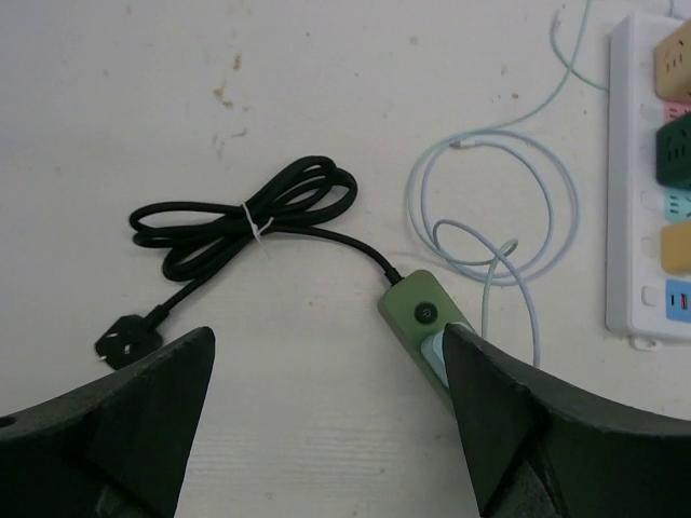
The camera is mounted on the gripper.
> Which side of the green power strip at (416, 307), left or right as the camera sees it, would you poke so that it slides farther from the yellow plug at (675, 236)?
Right.
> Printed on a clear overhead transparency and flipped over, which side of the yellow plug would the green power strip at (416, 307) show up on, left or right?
Right.
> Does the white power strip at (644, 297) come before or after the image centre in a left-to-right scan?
After.
